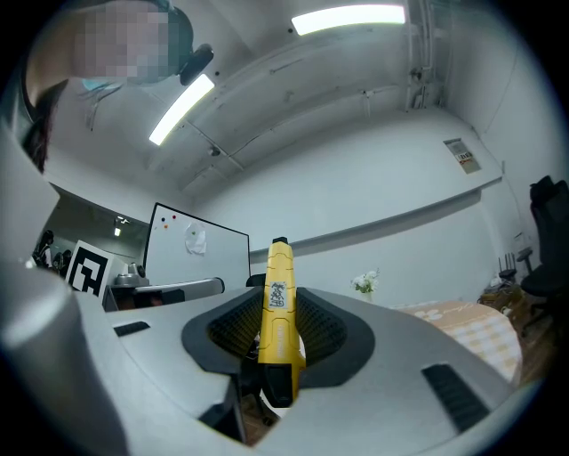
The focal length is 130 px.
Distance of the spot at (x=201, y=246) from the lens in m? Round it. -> 1.1
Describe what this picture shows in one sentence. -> A fisheye view from a gripper holding a yellow and black tool-like object upright, in a white-walled room with a whiteboard, a table with a checked cloth, white flowers and a black office chair, and a person with a blurred-out face at the upper left.
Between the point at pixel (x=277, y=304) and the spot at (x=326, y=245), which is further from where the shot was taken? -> spot at (x=326, y=245)
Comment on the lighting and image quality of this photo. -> The room is brightly lit by ceiling lights, and the image is somewhat soft with strong fisheye distortion and dark corners.
